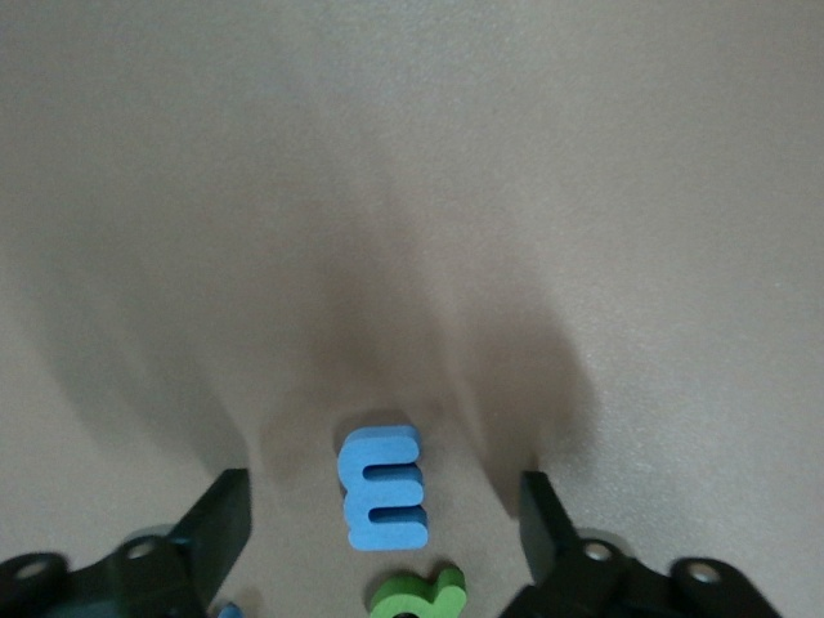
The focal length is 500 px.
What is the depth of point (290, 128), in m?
0.13
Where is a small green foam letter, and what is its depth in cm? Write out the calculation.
Location: (420, 595)
Edges: (376, 590), (466, 590)
Apparent size = 466 - 376 = 90 px
True size ~ 2.9 cm
Distance from the camera = focal length * true size / apparent size = 500 * 2.9 / 90 = 16.1 cm
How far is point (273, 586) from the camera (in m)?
0.16
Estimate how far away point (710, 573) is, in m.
0.10
